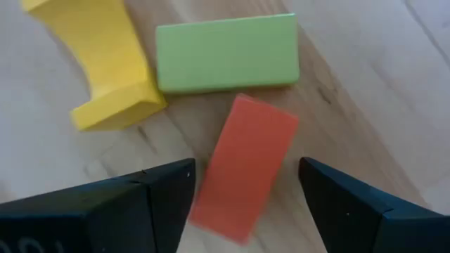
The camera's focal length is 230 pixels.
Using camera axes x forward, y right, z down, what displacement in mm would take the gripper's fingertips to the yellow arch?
[-17, -59, -47]

